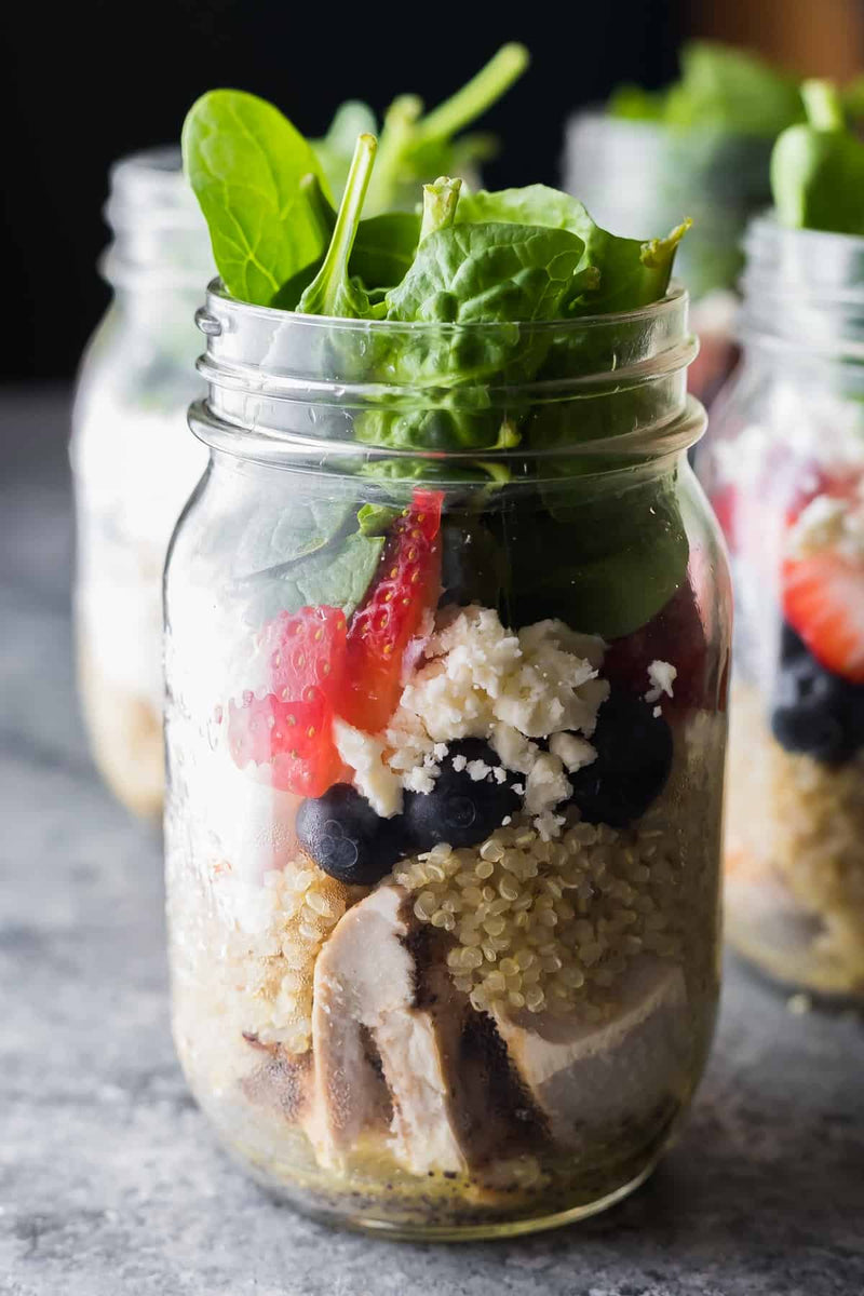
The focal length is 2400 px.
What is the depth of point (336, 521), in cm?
34.6
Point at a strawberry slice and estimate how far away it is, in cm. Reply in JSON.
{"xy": [391, 615], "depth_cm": 33.8}
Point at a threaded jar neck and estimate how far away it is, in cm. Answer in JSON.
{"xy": [448, 387], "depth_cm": 33.3}
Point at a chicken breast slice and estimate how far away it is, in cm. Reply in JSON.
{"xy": [378, 1044], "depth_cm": 34.8}
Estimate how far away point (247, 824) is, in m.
0.35
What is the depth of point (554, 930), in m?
0.35
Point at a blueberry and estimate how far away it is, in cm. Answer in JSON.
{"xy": [623, 763], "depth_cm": 34.6}
